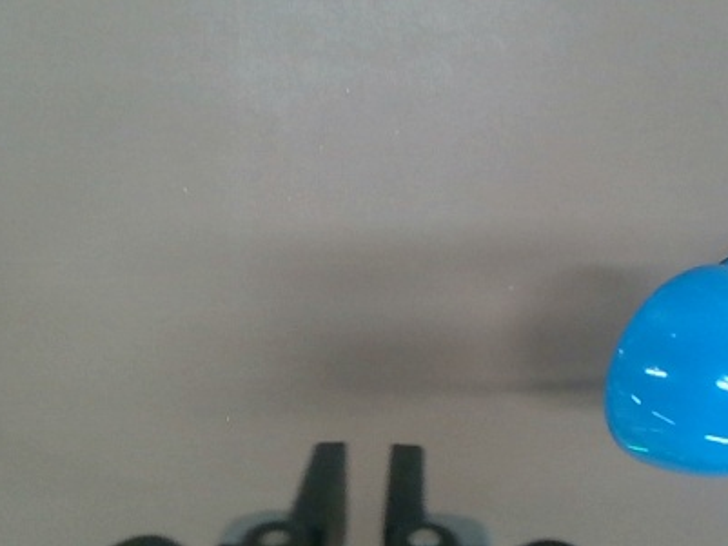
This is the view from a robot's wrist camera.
<question>Judging from the image, how far is the point at 565,383 from the point at 331,131 (centimetres)? Number only.</question>
<answer>28.1</answer>
<question>How much distance separates the camera from the point at 483,129 (centimetres)? Number only.</question>
<answer>53.5</answer>
<question>Which is closer: the point at 320,528, the point at 565,383?</question>
<answer>point at 320,528</answer>
<question>Please give distance of the point at 483,129 from the point at 431,133. Measure in centimetres. Number only.</question>
<answer>4.1</answer>
<question>How far from the camera would you say the point at 209,439 is (centimetres)? Number only.</question>
<answer>60.4</answer>
<question>What's the camera depth reading for the point at 431,184 (centimetres)? Number only.</question>
<answer>54.7</answer>
